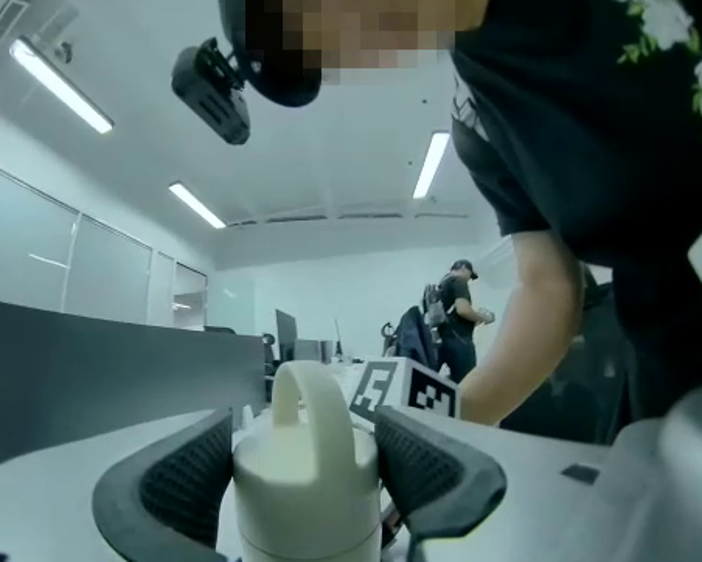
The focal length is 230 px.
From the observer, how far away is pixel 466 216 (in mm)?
4624

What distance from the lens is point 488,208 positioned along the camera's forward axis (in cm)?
402.9

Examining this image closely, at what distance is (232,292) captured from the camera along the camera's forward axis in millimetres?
3967

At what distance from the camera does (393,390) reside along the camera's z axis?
0.166 meters

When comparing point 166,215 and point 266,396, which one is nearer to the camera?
point 266,396

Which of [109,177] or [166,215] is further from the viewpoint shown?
[166,215]

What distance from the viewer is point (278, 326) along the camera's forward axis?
4.525 ft

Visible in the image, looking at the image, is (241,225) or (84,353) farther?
(241,225)

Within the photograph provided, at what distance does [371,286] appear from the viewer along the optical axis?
4.140m

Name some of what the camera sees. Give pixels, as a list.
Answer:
- container (303,527)

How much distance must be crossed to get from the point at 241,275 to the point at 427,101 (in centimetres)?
394.0

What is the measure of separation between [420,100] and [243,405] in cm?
310.7

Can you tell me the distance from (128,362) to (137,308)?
299.1cm

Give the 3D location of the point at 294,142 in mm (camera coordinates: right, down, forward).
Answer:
(-671, -1830, 2768)

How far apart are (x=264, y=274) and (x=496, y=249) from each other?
4.099 m

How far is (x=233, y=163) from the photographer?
290.6 centimetres

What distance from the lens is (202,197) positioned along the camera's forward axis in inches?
135.20

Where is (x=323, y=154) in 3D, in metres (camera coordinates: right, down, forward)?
(-0.313, -1.711, 2.963)
